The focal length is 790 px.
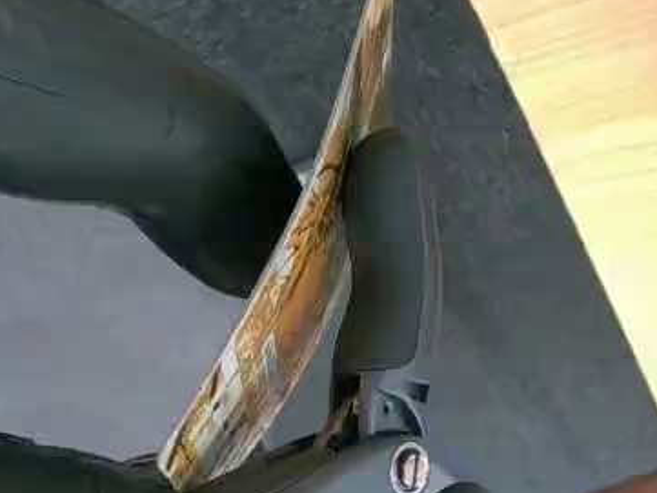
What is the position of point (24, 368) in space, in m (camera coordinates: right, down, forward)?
(-0.981, 0.396, 2.517)

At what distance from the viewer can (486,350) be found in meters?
1.893

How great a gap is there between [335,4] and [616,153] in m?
0.949

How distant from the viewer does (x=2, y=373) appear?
8.496 feet

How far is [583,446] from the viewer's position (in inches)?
87.73

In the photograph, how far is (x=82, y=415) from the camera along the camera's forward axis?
277.5cm

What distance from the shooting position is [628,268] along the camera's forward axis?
1.084 feet

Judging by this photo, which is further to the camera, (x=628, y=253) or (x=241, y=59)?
(x=241, y=59)

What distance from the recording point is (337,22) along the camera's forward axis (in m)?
1.197

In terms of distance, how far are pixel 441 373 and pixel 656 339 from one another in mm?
1687

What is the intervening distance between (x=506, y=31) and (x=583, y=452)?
2.230 metres

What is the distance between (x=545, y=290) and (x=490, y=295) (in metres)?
0.117

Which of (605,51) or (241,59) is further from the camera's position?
(241,59)

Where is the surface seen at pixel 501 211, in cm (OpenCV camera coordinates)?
(32.1, -6.2, 147.1)

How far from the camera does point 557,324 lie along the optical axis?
1.739 metres

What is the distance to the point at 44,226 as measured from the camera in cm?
180.5

